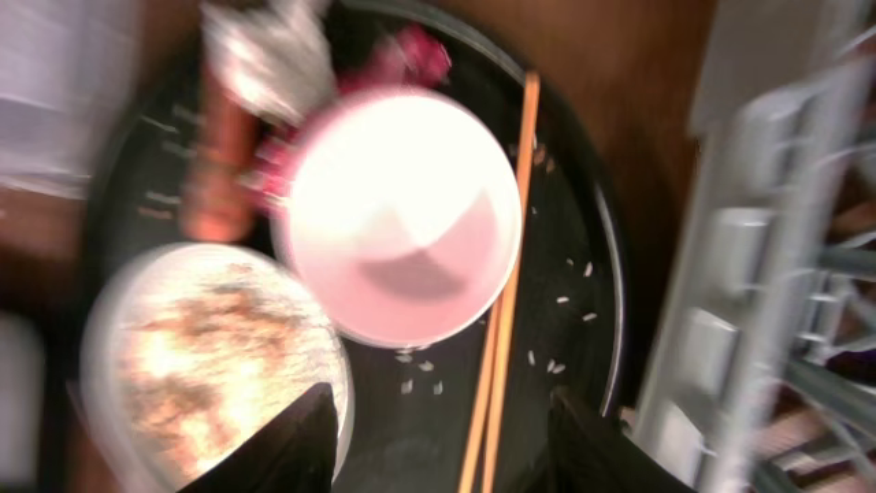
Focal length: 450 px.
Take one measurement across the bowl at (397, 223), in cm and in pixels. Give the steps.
True size ≈ 11.8 cm
Edge pixels: (309, 289), (494, 139)
Size in the image = √((494 - 309)² + (289 - 139)²) = 238 px
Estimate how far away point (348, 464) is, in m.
0.283
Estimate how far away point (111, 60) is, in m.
0.311
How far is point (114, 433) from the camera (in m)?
0.309
